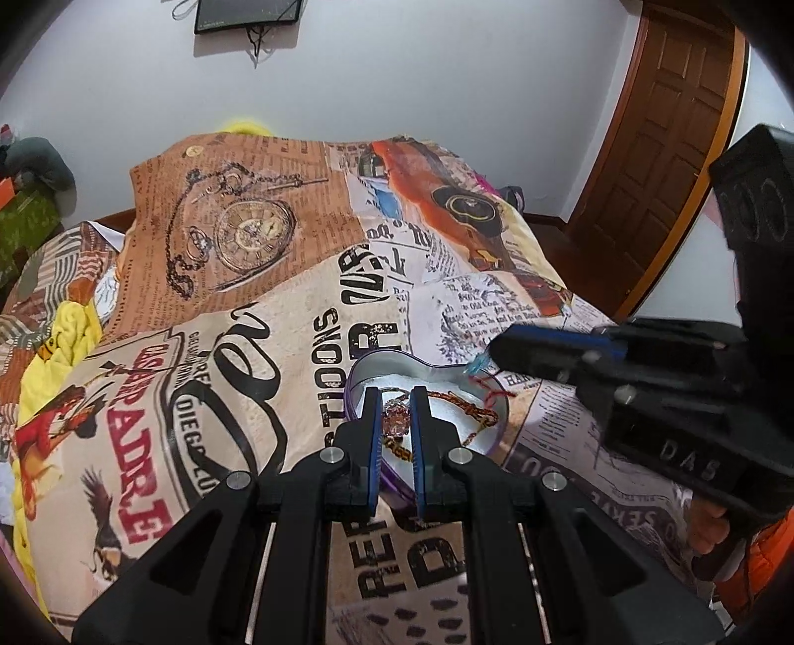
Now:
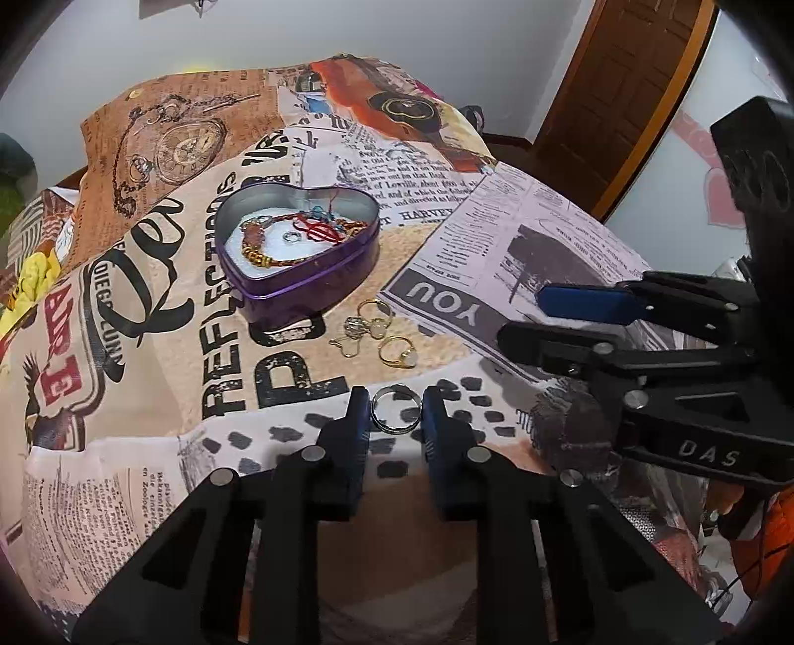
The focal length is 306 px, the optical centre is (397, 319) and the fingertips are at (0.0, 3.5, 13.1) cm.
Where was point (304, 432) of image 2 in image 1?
[458, 600]
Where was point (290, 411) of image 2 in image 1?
[444, 586]
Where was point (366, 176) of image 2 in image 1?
[470, 328]
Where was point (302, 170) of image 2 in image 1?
[409, 317]
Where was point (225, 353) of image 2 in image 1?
[377, 541]
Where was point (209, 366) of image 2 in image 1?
[359, 551]
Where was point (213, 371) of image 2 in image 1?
[366, 557]
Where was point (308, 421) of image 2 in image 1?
[460, 591]
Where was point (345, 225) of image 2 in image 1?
[476, 411]
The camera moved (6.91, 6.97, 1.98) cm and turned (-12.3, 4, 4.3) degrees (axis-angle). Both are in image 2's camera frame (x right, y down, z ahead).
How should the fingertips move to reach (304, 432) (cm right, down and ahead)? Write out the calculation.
Same point in image 1: (458, 600)
Lens distortion: too large to triangulate
Depth ≈ 11.1 cm
Right of the camera ≈ -3.7 cm
Down from the camera ≈ 4.5 cm
From the fingertips = (right, down, depth) − fingertips = (-3.7, 4.5, 11.1) − (0.0, 3.5, 13.1) = (-3.7, 1.0, -2.0) cm
Between the fingers? maybe
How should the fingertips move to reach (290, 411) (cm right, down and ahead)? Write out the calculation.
Same point in image 1: (444, 586)
Lens distortion: too large to triangulate
Depth ≈ 11.7 cm
Right of the camera ≈ -4.4 cm
Down from the camera ≈ 3.8 cm
From the fingertips = (right, down, depth) − fingertips = (-4.4, 3.8, 11.7) − (0.0, 3.5, 13.1) = (-4.4, 0.3, -1.4) cm
Between the fingers? maybe
